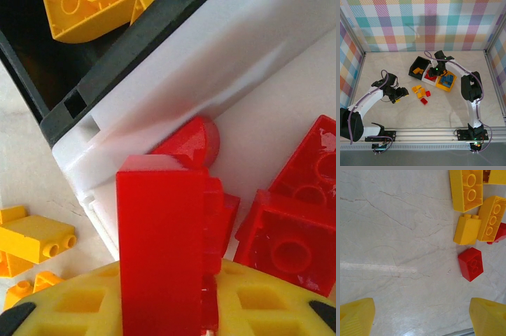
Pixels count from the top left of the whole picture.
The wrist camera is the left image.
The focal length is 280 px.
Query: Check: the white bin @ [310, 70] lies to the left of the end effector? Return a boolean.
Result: false
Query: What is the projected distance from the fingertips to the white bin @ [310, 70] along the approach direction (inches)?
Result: 2.7 in
